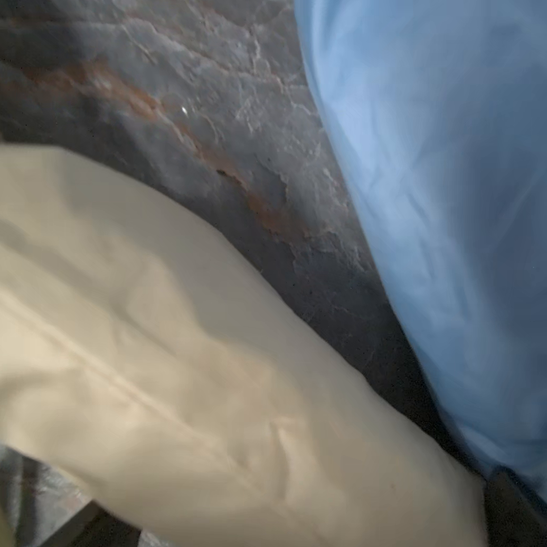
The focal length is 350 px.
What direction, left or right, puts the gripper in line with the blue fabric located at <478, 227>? Pretty sure it's right.
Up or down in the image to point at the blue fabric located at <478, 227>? Looks like up.
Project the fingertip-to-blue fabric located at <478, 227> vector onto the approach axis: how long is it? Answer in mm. Looks like 13 millimeters.
